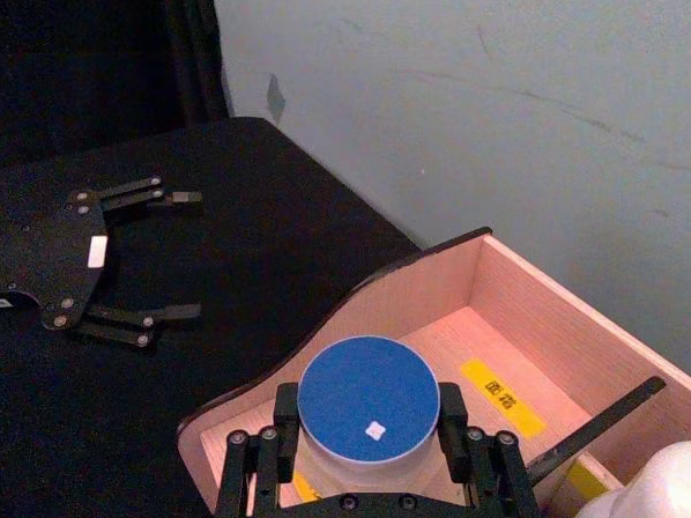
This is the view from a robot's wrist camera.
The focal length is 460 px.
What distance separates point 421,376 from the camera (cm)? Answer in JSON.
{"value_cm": 15.3}
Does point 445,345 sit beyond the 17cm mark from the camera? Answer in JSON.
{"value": true}
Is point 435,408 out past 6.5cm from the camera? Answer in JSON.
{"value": true}
